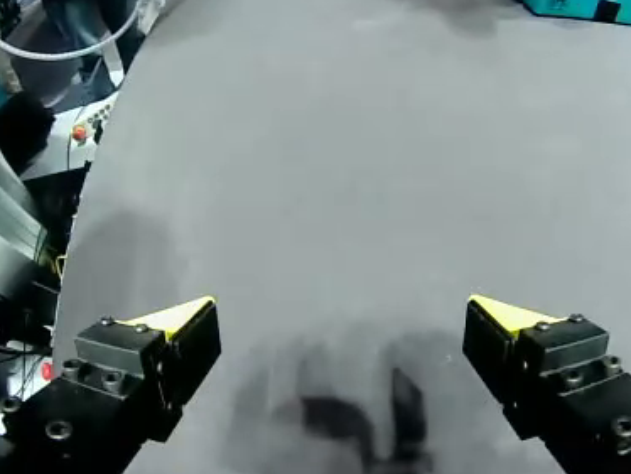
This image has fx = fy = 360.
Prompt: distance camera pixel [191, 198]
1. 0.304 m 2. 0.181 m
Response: 1

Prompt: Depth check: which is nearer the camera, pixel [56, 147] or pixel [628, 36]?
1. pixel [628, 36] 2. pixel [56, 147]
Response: 1

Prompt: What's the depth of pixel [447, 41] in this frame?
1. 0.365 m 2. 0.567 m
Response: 1

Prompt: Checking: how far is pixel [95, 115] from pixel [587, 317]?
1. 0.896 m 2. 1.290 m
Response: 1

